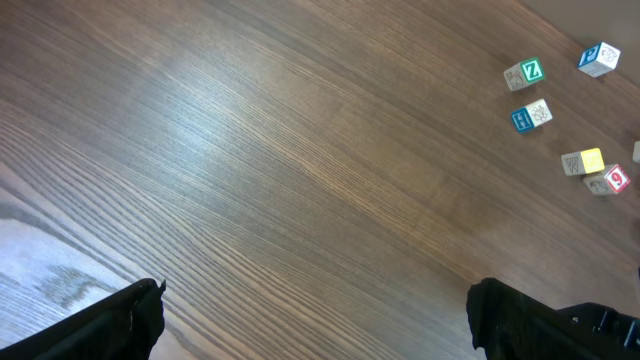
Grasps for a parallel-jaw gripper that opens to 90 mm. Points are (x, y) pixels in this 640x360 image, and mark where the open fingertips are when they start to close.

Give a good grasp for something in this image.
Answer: [[510, 61], [528, 93]]

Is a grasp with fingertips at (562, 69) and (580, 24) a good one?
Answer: No

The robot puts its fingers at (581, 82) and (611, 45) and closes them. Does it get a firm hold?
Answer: Yes

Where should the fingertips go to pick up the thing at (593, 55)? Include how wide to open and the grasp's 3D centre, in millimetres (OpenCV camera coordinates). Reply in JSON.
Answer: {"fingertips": [[587, 85], [607, 42]], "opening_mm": 80, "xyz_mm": [406, -173, 472]}

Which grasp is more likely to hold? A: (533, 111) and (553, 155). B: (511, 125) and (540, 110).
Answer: B

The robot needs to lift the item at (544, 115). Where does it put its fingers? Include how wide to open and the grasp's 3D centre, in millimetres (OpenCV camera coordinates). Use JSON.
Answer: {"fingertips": [[515, 95], [535, 140]], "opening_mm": 67, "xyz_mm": [282, -87, 445]}

